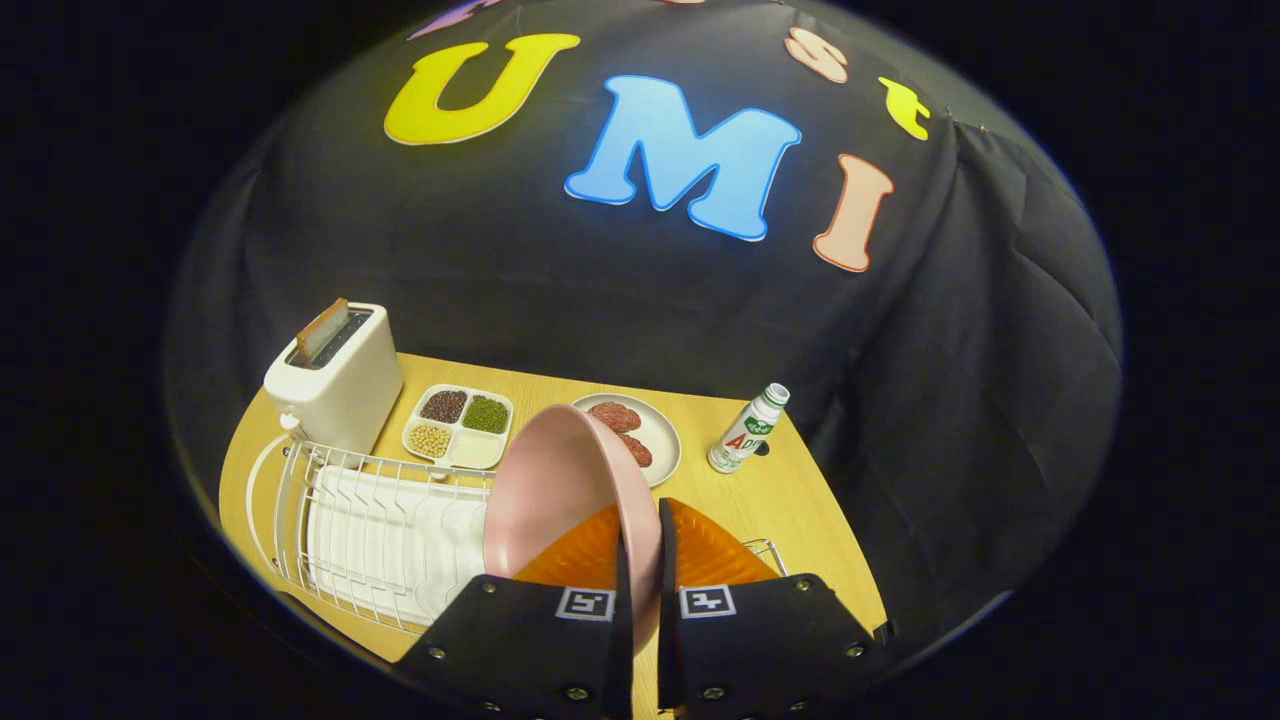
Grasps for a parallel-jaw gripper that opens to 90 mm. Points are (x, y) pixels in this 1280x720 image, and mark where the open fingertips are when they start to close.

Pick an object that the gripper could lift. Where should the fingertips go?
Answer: [[750, 395], [785, 416]]

